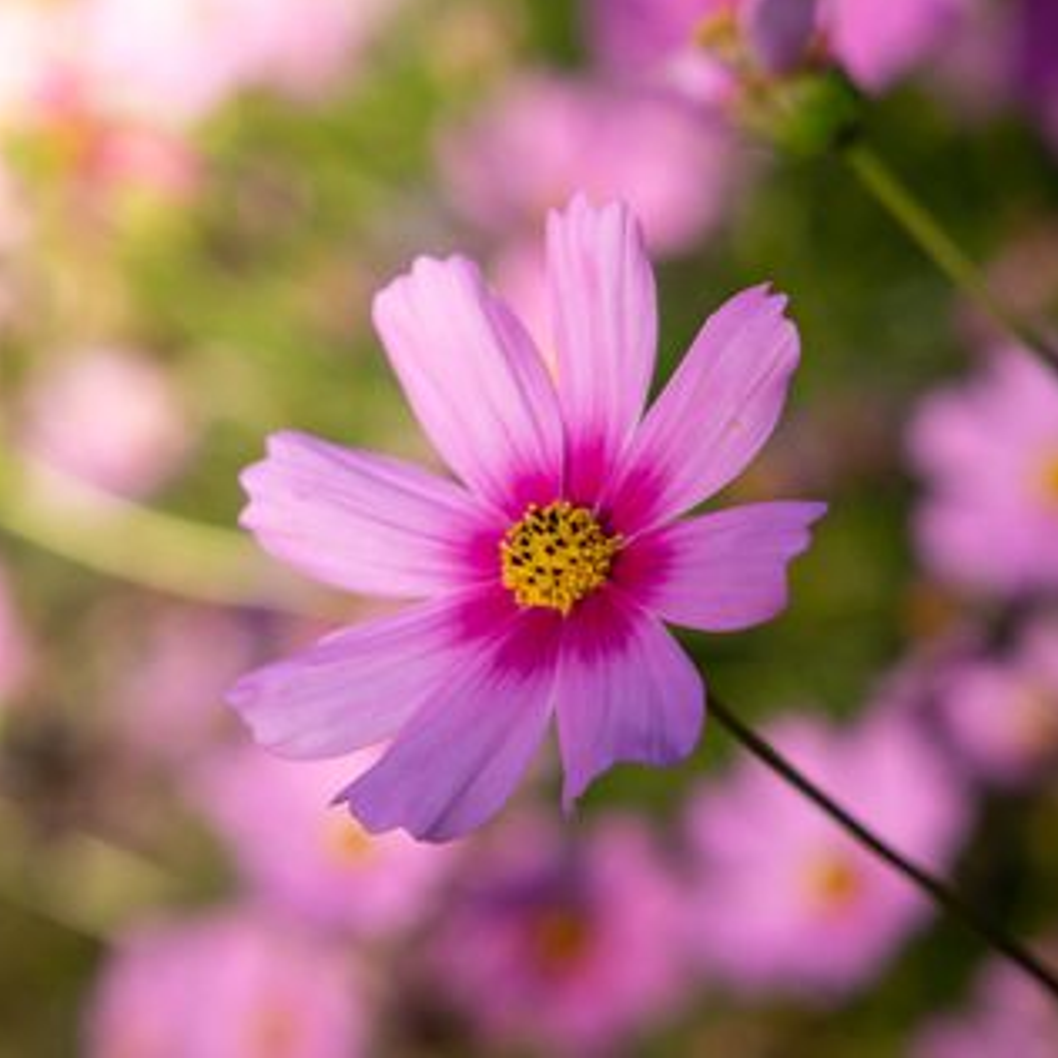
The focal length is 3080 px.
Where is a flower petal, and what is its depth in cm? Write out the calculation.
Position in the image: (600, 336)
Edges: (594, 497), (604, 205)
Span in the image = √((604 − 594)² + (497 − 205)²) = 292 px
Actual span ≈ 3.2 cm
Depth = focal length × actual span / span in the image = 3080 × 3.2 / 292 = 33.8 cm
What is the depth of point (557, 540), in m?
0.351
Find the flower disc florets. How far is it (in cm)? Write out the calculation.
Position in the image: (557, 557)
Edges: (503, 577), (614, 537)
Span in the image = √((614 − 503)² + (577 − 537)²) = 118 px
Actual span ≈ 1.3 cm
Depth = focal length × actual span / span in the image = 3080 × 1.3 / 118 = 33.9 cm
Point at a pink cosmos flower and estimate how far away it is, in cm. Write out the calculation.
Position in the image: (527, 537)
Edges: (346, 798), (754, 289)
Span in the image = √((754 − 346)² + (798 − 289)²) = 652 px
Actual span ≈ 7.1 cm
Depth = focal length × actual span / span in the image = 3080 × 7.1 / 652 = 33.5 cm
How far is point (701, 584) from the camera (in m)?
0.323
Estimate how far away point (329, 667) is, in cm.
33.0
